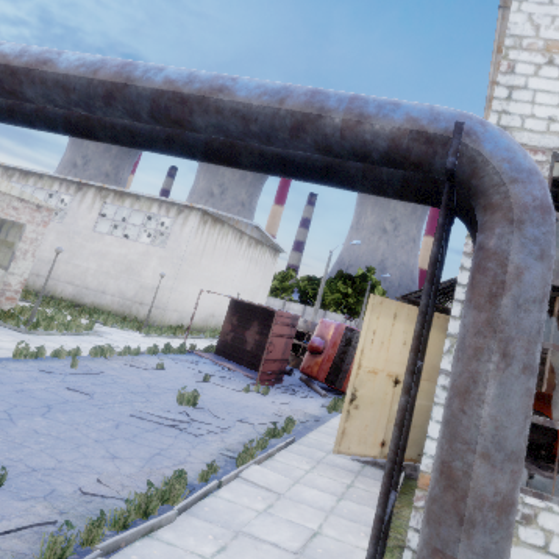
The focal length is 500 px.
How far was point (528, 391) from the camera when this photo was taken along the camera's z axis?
10.8 ft

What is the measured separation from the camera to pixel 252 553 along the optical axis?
26.9 ft

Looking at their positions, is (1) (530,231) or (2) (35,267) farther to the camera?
(2) (35,267)

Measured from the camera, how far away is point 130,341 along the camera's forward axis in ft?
86.7

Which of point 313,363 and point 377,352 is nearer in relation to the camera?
point 377,352

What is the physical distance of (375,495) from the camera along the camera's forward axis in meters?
11.8

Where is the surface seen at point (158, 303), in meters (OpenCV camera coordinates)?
(-7.25, 1.17, 33.64)

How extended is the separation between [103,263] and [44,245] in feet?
15.8

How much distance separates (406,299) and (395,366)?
75.2 inches

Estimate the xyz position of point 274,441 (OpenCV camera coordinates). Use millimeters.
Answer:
(-3, 4132, 14405)

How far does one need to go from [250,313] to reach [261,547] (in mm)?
18280

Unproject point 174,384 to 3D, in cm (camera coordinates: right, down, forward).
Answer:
(-337, 335, 1865)

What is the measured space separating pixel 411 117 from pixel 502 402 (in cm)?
215

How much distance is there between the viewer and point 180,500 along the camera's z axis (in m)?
9.43

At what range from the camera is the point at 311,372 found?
24.6 m

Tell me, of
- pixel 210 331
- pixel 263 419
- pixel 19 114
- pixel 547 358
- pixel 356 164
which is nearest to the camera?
pixel 356 164

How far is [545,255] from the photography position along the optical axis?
3.31m

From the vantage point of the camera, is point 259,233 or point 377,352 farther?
point 259,233

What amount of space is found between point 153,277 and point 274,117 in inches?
1216

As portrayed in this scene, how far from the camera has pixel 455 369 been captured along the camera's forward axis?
3.55 m

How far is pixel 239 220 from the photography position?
3940 centimetres

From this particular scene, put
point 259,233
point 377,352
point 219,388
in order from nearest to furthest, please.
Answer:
1. point 377,352
2. point 219,388
3. point 259,233

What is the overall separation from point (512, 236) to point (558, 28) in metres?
6.63
